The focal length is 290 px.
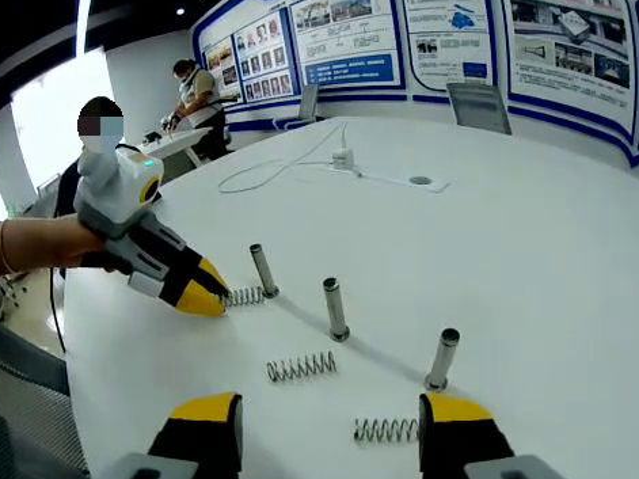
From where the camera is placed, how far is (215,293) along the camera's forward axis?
11.26 inches

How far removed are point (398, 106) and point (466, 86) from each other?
106.8 cm

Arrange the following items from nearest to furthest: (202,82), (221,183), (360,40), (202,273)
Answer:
(202,273)
(221,183)
(360,40)
(202,82)

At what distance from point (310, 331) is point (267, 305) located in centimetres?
5.8

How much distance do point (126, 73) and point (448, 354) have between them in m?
5.007

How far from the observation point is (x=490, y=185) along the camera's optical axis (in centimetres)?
43.7

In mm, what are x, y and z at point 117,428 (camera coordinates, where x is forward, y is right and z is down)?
(160, -181, 158)

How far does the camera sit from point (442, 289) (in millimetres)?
252

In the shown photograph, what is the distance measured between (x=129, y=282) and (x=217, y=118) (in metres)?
2.612

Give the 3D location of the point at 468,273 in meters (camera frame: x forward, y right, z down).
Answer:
(0.264, 0.154, 0.033)

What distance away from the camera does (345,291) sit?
0.900 ft

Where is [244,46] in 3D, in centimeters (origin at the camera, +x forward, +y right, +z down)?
(297.1, -97.4, -249.2)

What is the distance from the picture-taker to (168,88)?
369.2 cm

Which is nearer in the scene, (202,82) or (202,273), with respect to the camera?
(202,273)

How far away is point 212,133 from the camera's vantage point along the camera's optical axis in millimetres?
2384

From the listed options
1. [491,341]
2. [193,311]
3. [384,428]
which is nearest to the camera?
[384,428]

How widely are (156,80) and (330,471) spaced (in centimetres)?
504.5

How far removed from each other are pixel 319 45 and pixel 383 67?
0.742 meters

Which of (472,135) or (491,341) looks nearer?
(491,341)

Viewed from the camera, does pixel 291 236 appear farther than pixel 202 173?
No

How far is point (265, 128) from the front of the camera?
357.0 cm

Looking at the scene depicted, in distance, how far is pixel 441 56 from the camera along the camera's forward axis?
1669 mm

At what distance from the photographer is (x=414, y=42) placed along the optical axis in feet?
5.713
